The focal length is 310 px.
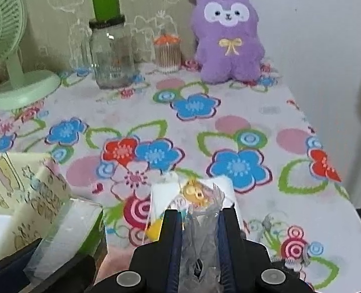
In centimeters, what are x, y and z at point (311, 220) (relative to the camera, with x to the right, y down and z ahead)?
(13.9, 8.0, 29.9)

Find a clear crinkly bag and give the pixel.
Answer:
[199, 248]

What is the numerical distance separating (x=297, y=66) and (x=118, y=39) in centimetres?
44.1

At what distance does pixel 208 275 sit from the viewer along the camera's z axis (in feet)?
0.397

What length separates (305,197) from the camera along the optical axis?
32.7 centimetres

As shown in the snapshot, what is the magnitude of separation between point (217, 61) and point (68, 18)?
14.86 inches

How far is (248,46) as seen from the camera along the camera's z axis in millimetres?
559

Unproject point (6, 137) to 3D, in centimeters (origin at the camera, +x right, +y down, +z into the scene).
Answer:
(-31.5, -1.5, 49.3)

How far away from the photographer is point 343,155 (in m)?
0.874

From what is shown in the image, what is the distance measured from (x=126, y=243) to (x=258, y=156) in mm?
204

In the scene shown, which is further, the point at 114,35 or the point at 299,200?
the point at 114,35

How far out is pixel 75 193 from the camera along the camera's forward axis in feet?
1.198

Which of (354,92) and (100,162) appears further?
(354,92)

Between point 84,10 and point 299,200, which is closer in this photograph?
point 299,200

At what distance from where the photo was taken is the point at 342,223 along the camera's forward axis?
290 millimetres

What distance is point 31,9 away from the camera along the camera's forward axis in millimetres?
633

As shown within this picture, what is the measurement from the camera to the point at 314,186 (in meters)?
0.338

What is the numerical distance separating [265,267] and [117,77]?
1.803 ft
